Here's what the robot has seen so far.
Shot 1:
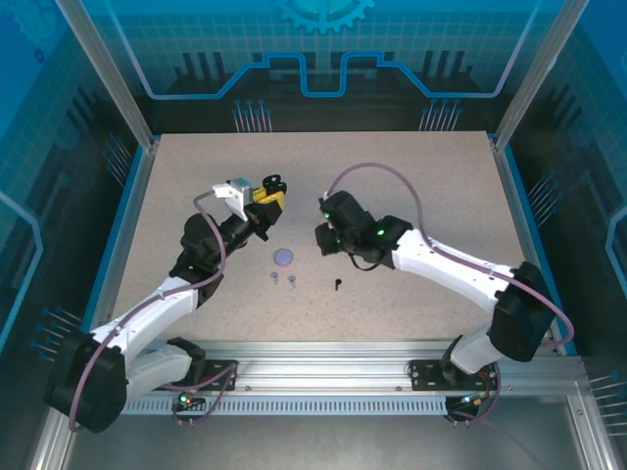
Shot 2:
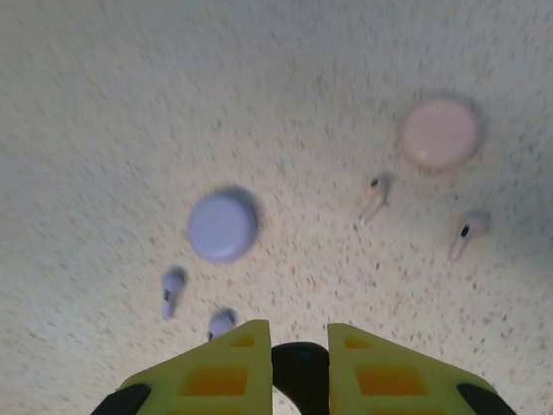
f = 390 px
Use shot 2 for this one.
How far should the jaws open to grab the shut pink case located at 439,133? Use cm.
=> 4.9 centimeters
